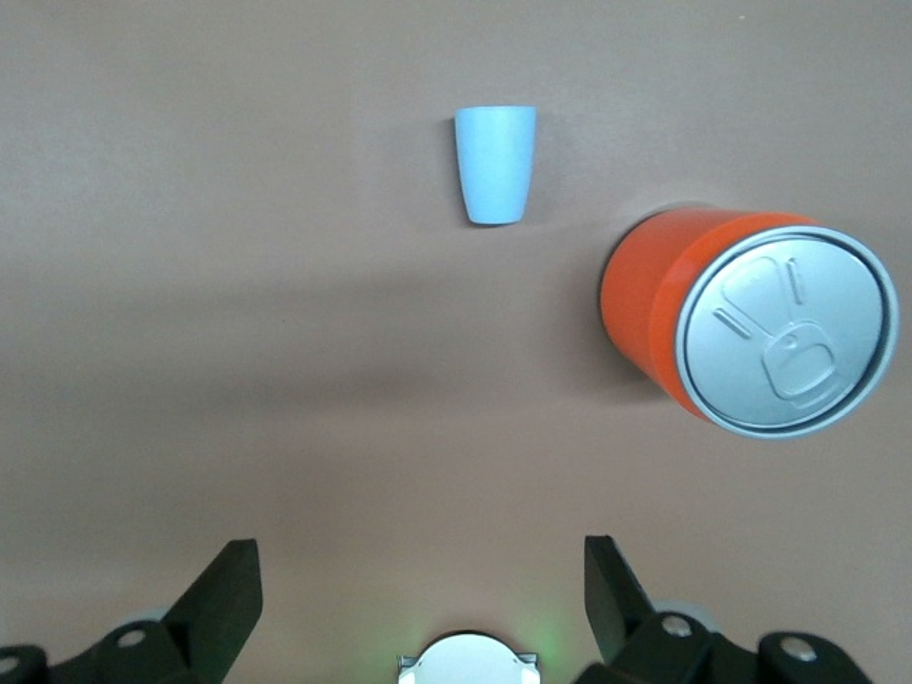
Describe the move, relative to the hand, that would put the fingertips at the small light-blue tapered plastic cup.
4.7 cm right, 21.1 cm up, 37.2 cm forward
